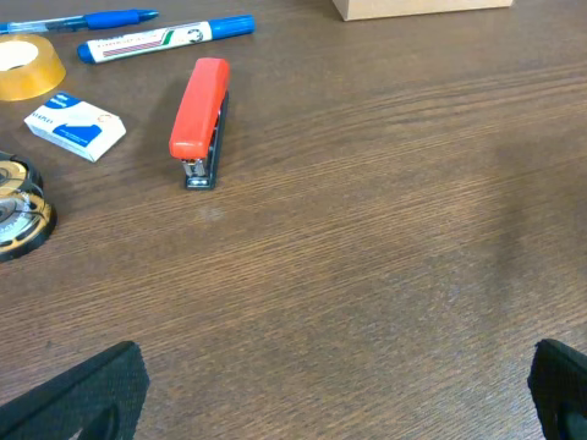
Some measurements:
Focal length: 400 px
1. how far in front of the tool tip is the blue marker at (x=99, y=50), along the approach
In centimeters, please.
25.4 cm or so.
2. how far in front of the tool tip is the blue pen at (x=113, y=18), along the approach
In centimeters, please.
30.0 cm or so.
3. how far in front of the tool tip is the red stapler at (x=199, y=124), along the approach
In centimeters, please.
15.6 cm or so.
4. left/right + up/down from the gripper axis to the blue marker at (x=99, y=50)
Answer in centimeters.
Move 18.5 cm to the left and 5.7 cm up.
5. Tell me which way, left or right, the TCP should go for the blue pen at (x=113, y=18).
It's left for the blue pen at (x=113, y=18).
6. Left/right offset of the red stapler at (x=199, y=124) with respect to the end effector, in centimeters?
Best guess: 8.1 cm to the left.
